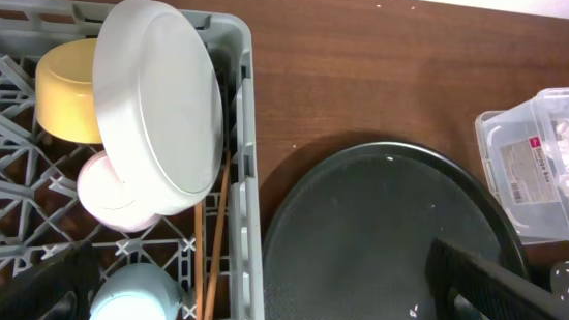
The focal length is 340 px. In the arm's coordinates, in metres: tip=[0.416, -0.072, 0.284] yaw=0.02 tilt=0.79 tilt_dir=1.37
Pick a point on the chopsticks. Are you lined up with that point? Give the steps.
Chopsticks: pixel (215, 253)
Where the gripper would land if lowered straight down: (205, 247)
Offset right in the image ≈ 0.010 m
Offset up in the image ≈ -0.005 m
Image right, in the arm's axes = (cos(yaw), sin(yaw)) = (cos(0.02), sin(0.02)) = (1.000, 0.020)
Image up, in the arm's axes = (-sin(yaw), cos(yaw)) = (-0.020, 1.000)
Move = offset right * image right + offset up * image up = 0.010 * (1.000, 0.020) + (-0.005) * (-0.020, 1.000) = (0.010, -0.005) m
Target = tip + move = (0.416, -0.072) + (0.010, -0.005) = (0.426, -0.077) m
Length of the move = sqrt(0.010^2 + (-0.005)^2) = 0.011 m
Lined up (within 0.02 m)? 0.011 < 0.02, so yes
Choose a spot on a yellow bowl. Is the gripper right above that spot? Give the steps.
Yellow bowl: pixel (65, 91)
Where the gripper would land if lowered straight down: (205, 247)
Offset right in the image ≈ -0.127 m
Offset up in the image ≈ 0.120 m
Image right, in the arm's axes = (cos(yaw), sin(yaw)) = (cos(0.02), sin(0.02)) = (1.000, 0.020)
Image up, in the arm's axes = (-sin(yaw), cos(yaw)) = (-0.020, 1.000)
Move = offset right * image right + offset up * image up = -0.127 * (1.000, 0.020) + 0.120 * (-0.020, 1.000) = (-0.129, 0.117) m
Target = tip + move = (0.416, -0.072) + (-0.129, 0.117) = (0.287, 0.045) m
Length of the move = sqrt((-0.129)^2 + 0.117^2) = 0.174 m
Lined up (within 0.02 m)? 0.174 >= 0.02, so no
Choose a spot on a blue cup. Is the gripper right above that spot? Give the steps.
Blue cup: pixel (135, 298)
Where the gripper would land if lowered straight down: (205, 247)
Offset right in the image ≈ -0.055 m
Offset up in the image ≈ -0.036 m
Image right, in the arm's axes = (cos(yaw), sin(yaw)) = (cos(0.02), sin(0.02)) = (1.000, 0.020)
Image up, in the arm's axes = (-sin(yaw), cos(yaw)) = (-0.020, 1.000)
Move = offset right * image right + offset up * image up = -0.055 * (1.000, 0.020) + (-0.036) * (-0.020, 1.000) = (-0.054, -0.037) m
Target = tip + move = (0.416, -0.072) + (-0.054, -0.037) = (0.362, -0.109) m
Length of the move = sqrt((-0.054)^2 + (-0.037)^2) = 0.065 m
Lined up (within 0.02 m)? 0.065 >= 0.02, so no
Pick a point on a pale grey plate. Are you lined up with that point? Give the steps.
Pale grey plate: pixel (161, 107)
Where the gripper would land if lowered straight down: (205, 247)
Offset right in the image ≈ -0.046 m
Offset up in the image ≈ 0.097 m
Image right, in the arm's axes = (cos(yaw), sin(yaw)) = (cos(0.02), sin(0.02)) = (1.000, 0.020)
Image up, in the arm's axes = (-sin(yaw), cos(yaw)) = (-0.020, 1.000)
Move = offset right * image right + offset up * image up = -0.046 * (1.000, 0.020) + 0.097 * (-0.020, 1.000) = (-0.048, 0.096) m
Target = tip + move = (0.416, -0.072) + (-0.048, 0.096) = (0.368, 0.024) m
Length of the move = sqrt((-0.048)^2 + 0.096^2) = 0.107 m
Lined up (within 0.02 m)? 0.107 >= 0.02, so no
